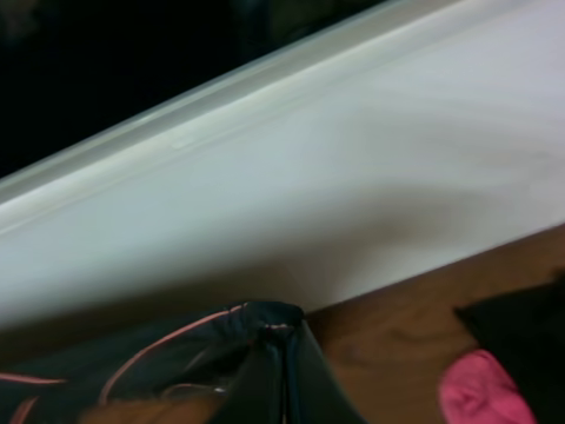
1. What's the depth of the spot at pixel [384, 185] in this frame (cm)?
That's 41.7 centimeters.
2. Find the distance between the spot at pixel [412, 257] and the camera. Measure in cm.
That's 52.4 centimeters.
3. What's the spatial distance between the spot at pixel [412, 257] and the spot at pixel [453, 317] (cm)?
Somewhere around 9.5 centimeters.
4. From the camera, how far is the spot at pixel [430, 303] (cm)?
Estimated at 53.4 centimeters.
5. Distance, the spot at pixel [511, 54] to the spot at pixel [430, 303] (cm)?
~33.4 centimeters
6. Would you say the spot at pixel [453, 317] lies more than 100 centimeters from where the camera is? (Y/N)
N
7. Distance, the spot at pixel [384, 185] to the spot at pixel [456, 245] (cm)?
Roughly 17.9 centimeters in a straight line.
8. camera to the spot at pixel [419, 343] distance pls
Measure in cm.
That's 50.7 centimeters.
